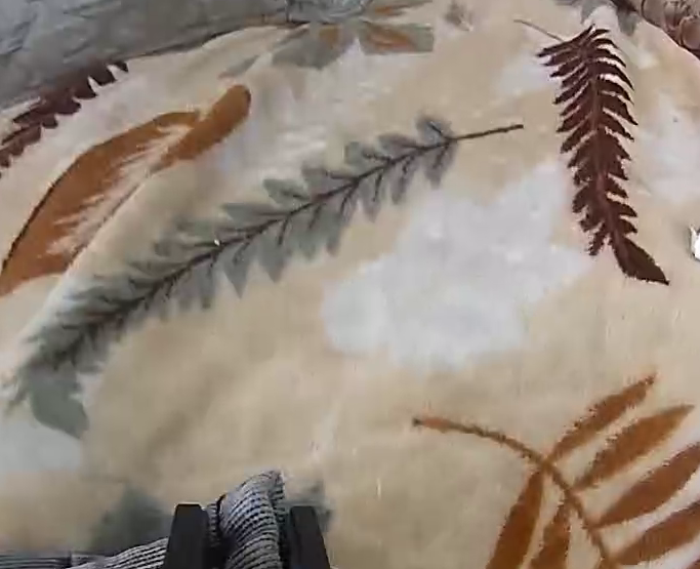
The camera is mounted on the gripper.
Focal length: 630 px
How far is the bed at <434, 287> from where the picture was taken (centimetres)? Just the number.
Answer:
24.2
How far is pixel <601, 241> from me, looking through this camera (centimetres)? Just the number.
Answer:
25.2
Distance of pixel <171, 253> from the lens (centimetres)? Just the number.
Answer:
26.5
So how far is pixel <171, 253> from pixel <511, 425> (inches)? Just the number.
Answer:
6.3
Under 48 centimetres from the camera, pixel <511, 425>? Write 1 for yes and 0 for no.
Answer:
1
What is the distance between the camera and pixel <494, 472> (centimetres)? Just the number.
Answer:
18.2
